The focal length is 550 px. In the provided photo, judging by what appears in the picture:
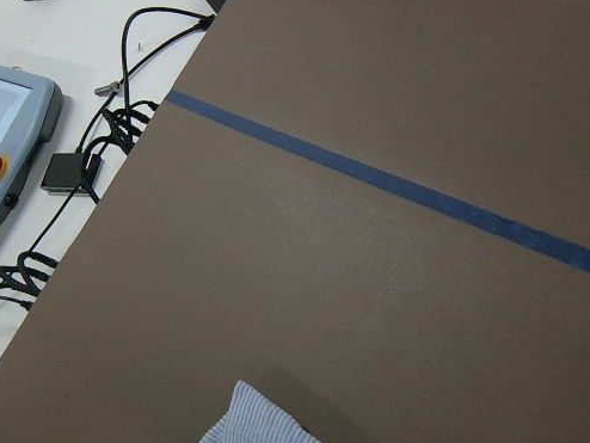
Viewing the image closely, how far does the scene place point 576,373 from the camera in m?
0.236

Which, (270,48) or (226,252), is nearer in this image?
(226,252)

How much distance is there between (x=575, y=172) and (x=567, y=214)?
0.072 ft

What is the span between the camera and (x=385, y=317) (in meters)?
0.283

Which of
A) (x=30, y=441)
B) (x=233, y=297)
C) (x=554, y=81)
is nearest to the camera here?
(x=554, y=81)

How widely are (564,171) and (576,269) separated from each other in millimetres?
50

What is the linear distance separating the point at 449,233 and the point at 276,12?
0.224 metres

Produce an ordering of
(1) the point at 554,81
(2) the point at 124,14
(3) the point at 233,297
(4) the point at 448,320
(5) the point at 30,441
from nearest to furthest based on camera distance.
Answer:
1. (4) the point at 448,320
2. (1) the point at 554,81
3. (3) the point at 233,297
4. (5) the point at 30,441
5. (2) the point at 124,14

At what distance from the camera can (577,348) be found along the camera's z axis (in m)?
0.240

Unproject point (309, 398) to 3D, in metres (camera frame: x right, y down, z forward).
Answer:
(0.008, 0.091, 0.282)

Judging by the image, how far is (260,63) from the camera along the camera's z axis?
0.397 metres

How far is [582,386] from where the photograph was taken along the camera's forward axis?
0.234 metres

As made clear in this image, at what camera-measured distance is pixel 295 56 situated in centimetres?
38.5

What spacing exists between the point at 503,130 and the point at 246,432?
0.206 m

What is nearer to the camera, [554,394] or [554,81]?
[554,394]

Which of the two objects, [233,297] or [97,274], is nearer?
[233,297]

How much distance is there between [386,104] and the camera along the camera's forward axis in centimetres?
33.6

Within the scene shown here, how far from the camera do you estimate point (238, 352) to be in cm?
31.1

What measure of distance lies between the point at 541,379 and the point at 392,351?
67 mm

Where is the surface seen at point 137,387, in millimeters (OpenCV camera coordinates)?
(-97, 102, 332)

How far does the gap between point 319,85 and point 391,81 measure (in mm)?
49

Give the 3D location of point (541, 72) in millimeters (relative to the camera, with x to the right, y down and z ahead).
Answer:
(129, -78, 300)

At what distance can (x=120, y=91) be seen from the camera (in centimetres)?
62.9
